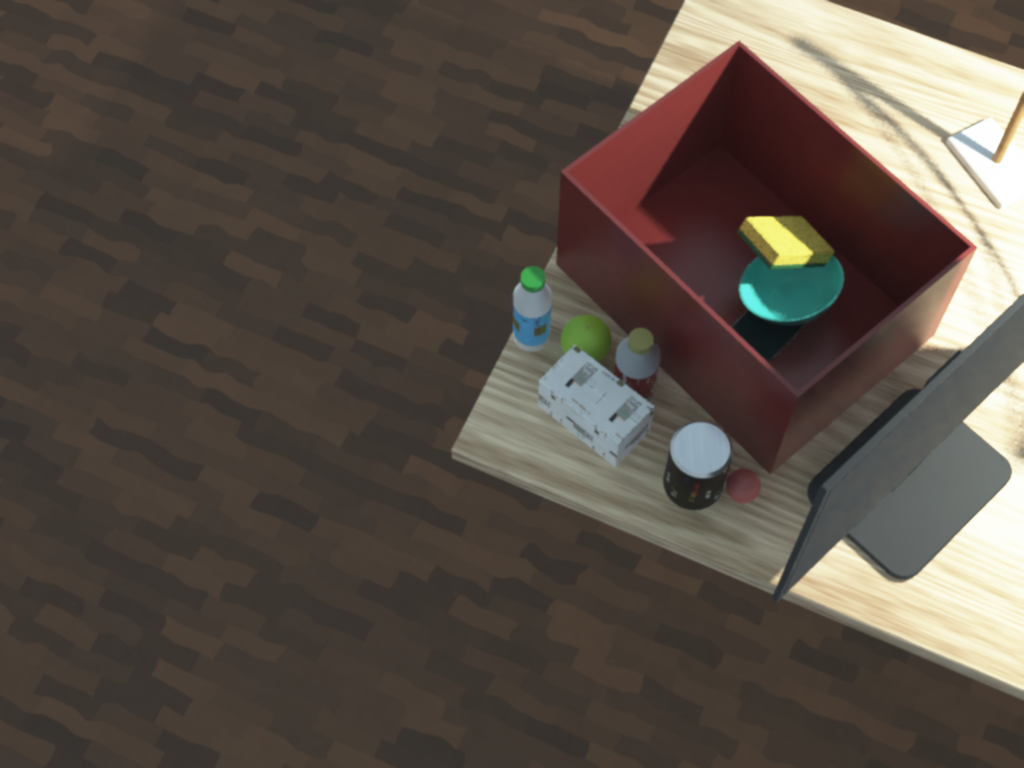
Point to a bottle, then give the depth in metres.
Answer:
(638,362), 1.992 metres

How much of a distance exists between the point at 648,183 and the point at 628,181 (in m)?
0.060

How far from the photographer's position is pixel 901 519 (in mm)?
2006

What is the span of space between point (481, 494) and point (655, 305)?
3.430 ft

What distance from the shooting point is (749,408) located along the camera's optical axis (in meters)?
1.968

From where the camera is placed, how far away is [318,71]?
339.4cm

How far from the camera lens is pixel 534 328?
2062 millimetres

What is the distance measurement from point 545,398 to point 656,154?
0.357 meters

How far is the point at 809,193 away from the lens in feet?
7.047

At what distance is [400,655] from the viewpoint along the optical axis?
284.4 centimetres

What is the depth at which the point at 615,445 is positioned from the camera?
1.993m

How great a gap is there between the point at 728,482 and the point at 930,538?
0.830ft

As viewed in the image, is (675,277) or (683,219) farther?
(683,219)

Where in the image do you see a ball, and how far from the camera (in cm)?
(743, 485), 199.2 cm

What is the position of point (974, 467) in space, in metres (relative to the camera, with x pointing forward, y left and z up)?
(2.037, -0.572, -0.103)

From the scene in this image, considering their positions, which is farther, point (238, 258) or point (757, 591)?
point (238, 258)

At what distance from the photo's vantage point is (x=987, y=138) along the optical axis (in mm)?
2248

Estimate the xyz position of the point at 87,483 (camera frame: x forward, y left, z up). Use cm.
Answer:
(298.6, 77.0, -18.1)

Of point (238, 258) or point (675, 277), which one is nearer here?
point (675, 277)
